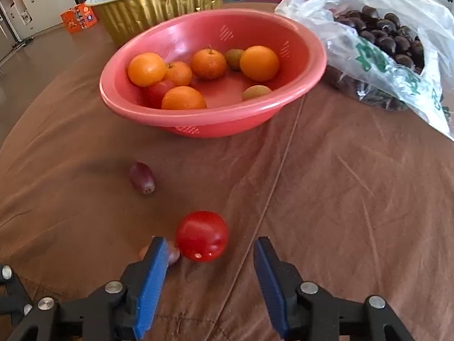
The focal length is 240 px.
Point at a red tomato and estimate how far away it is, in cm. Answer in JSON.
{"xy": [202, 235], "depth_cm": 13.1}
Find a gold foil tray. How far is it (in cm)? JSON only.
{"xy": [165, 7], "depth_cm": 25.3}
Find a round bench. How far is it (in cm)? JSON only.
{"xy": [383, 208], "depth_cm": 13.9}
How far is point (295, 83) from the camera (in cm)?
13.6
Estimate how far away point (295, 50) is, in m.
0.186
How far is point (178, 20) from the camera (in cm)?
22.6
